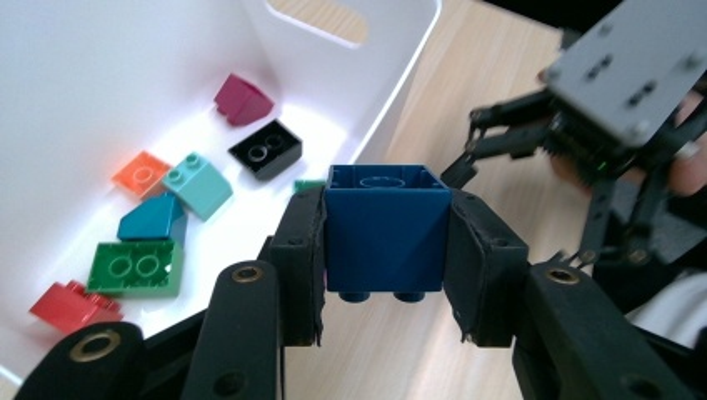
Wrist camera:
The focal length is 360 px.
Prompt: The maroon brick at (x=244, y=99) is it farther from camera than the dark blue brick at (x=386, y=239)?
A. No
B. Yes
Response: B

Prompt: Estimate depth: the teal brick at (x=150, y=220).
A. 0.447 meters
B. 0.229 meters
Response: B

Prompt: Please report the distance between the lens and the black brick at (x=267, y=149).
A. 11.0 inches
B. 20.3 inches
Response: A

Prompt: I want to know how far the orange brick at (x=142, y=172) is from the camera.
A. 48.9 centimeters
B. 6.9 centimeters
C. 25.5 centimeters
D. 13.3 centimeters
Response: C

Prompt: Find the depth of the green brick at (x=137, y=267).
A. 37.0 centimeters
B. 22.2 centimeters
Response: B

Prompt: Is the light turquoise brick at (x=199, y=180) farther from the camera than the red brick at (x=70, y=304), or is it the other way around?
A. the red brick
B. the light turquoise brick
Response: B

